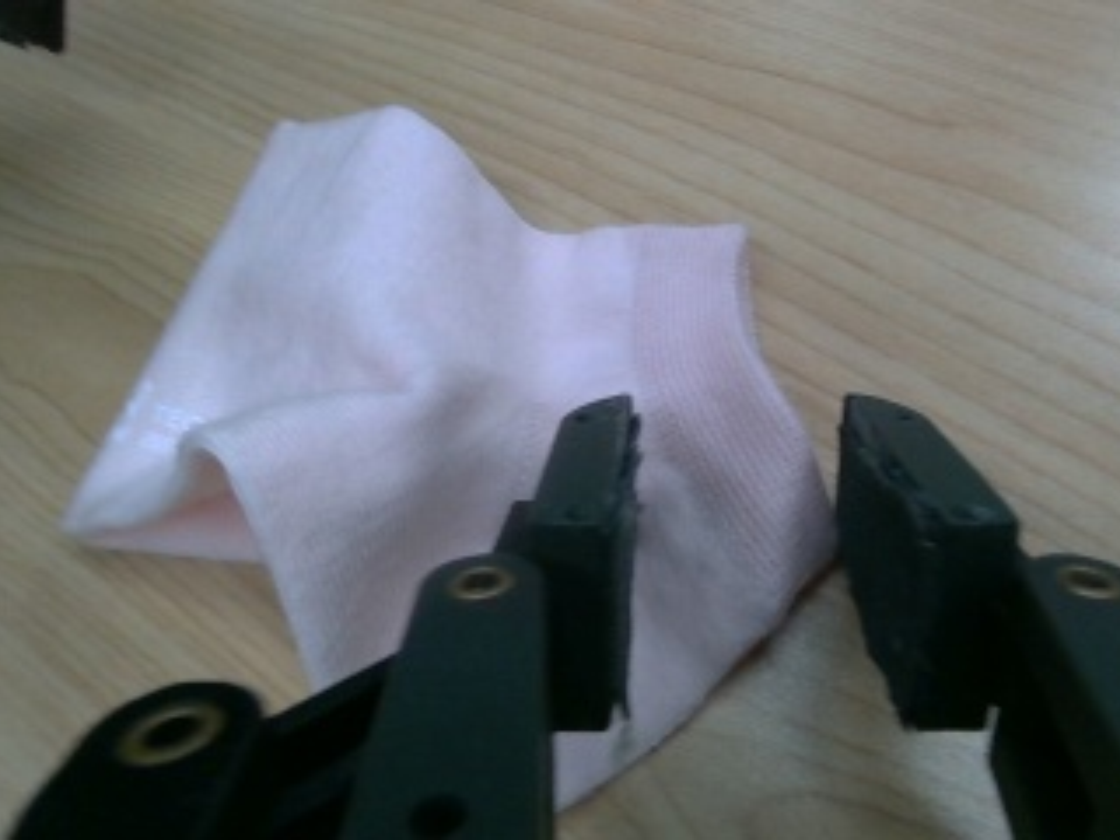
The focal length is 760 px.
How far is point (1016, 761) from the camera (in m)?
0.068
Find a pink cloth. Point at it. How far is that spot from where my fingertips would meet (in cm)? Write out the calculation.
Where the fingertips would meet: at (737, 463), depth ≈ 11.2 cm
Pink cloth: at (397, 327), depth ≈ 10.3 cm
Ahead = object depth − fingertip depth = 10.3 − 11.2 = -0.9 cm
Right of the fingertips ≈ -4.7 cm
Down from the fingertips ≈ -1.9 cm
Total distance = √(ahead² + right² + down²) = √((-0.9)² + (-4.7)² + (-1.9)²) = 5.1 cm
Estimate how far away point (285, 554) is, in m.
0.079
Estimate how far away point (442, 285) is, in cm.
11.0
